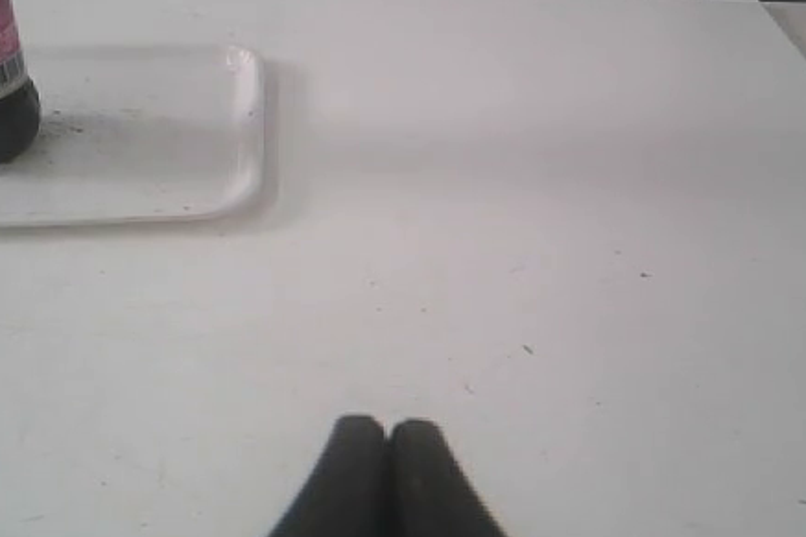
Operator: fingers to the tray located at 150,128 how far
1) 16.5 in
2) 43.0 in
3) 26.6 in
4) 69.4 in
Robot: 1
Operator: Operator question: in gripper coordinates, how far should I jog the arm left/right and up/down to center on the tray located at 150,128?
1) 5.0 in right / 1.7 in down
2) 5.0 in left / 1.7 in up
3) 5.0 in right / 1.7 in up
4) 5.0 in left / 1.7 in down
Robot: 4
